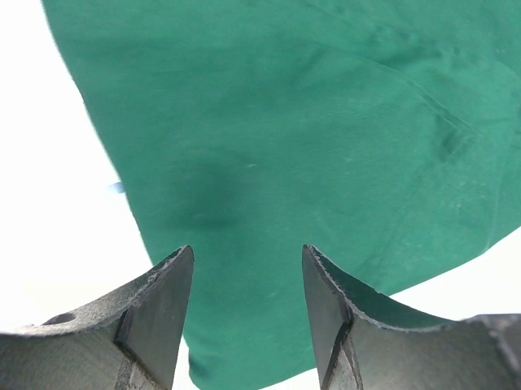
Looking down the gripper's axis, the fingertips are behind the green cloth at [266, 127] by three inches.
